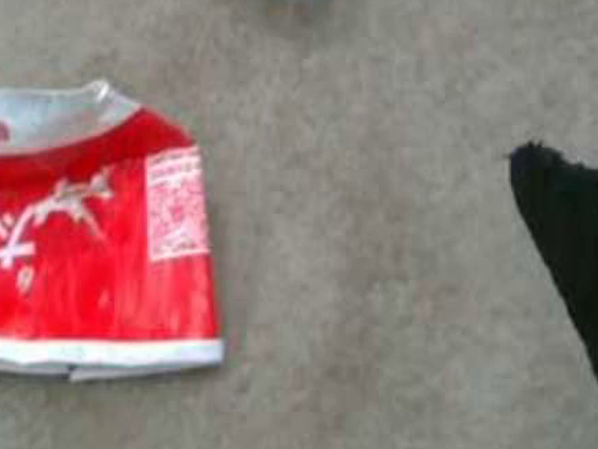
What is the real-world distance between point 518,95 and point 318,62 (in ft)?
0.316

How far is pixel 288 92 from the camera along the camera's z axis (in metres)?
0.349

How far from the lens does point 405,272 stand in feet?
0.954

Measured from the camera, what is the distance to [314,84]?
351 mm

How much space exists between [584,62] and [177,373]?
0.728ft

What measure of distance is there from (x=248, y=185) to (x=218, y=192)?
0.015 m

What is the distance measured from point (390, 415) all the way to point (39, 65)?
0.254m

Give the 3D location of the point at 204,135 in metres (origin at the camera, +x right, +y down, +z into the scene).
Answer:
(-0.049, -0.034, 0.339)

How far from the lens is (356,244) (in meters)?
0.299

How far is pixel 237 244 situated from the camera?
0.993ft

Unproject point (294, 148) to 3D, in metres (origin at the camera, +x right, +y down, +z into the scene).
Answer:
(-0.003, -0.028, 0.330)

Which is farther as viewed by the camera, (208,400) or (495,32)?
(495,32)

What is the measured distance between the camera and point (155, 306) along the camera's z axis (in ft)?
0.878

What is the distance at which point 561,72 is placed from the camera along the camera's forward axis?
34.1 cm

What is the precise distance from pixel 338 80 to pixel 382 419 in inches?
5.61

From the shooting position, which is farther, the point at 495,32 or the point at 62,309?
the point at 495,32

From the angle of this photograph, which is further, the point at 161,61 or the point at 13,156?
the point at 161,61

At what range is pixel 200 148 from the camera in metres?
0.335

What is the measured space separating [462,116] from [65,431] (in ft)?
0.684

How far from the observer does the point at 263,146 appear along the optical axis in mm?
332

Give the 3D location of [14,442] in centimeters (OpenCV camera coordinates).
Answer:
(-11.5, 6.7, 26.1)
